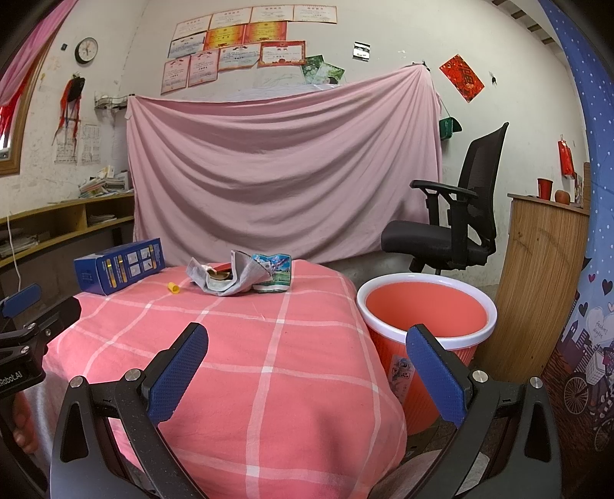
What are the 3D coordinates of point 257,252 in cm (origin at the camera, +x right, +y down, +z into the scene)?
(-25.7, -2.3, 125.7)

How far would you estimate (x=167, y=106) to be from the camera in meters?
0.992

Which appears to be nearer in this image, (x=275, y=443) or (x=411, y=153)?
(x=275, y=443)

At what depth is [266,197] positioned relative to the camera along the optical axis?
1.189 meters

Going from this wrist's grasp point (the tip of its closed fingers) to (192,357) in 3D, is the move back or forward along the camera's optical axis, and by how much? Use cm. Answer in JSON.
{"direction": "back", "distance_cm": 4.1}

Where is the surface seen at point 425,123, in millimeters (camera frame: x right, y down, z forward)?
(693, -771, 1075)

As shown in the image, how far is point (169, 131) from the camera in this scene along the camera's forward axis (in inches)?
41.02

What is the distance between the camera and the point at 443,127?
3.401ft

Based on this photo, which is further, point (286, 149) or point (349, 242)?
point (349, 242)

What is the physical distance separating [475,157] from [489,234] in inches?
17.84

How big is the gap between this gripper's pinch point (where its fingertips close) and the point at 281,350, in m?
0.119

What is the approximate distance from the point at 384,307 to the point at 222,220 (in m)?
0.972

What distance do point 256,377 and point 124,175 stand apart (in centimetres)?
148.3

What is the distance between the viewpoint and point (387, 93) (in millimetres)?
1060

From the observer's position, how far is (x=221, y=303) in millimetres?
335

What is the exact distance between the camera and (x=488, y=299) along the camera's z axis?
13.64 inches

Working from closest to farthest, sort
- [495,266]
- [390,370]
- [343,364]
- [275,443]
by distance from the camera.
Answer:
[275,443] → [343,364] → [390,370] → [495,266]

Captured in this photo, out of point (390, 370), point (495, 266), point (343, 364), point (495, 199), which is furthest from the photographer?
point (495, 266)

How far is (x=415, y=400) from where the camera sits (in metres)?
0.322

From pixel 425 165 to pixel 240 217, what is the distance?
106.4cm

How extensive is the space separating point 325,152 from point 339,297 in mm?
975

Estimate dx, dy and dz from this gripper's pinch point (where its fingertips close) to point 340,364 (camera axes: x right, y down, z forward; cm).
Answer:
(3.4, 6.8, 8.3)

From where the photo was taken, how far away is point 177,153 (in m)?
1.080

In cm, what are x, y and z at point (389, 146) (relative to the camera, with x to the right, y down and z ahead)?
(46.1, -59.7, 112.7)

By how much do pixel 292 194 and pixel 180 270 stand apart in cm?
81.7

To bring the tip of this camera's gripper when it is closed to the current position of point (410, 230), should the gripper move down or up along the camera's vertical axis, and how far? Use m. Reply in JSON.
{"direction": "up", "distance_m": 0.143}
